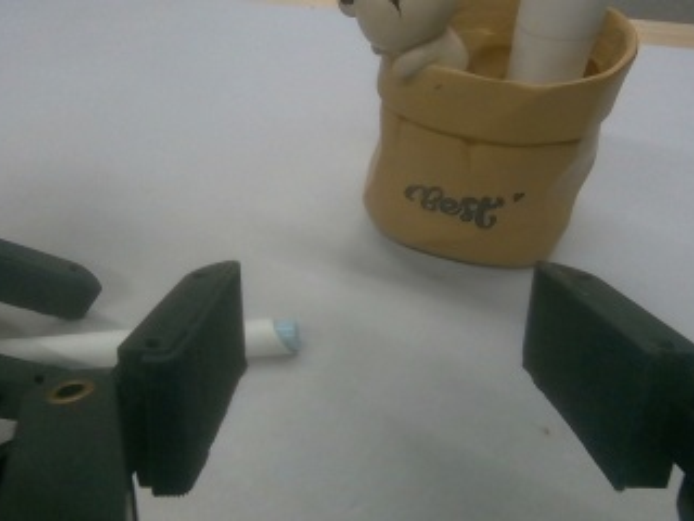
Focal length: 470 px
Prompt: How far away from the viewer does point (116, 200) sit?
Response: It's roughly 23.5 cm from the lens.

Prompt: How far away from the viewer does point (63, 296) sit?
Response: It's roughly 17.1 cm from the lens.

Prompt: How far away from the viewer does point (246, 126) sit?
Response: It's roughly 27.1 cm from the lens.

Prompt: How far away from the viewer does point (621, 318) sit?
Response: It's roughly 7.5 cm from the lens.

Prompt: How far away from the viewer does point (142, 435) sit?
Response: It's roughly 6.8 cm from the lens.

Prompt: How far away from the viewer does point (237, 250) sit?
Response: It's roughly 20.4 cm from the lens.

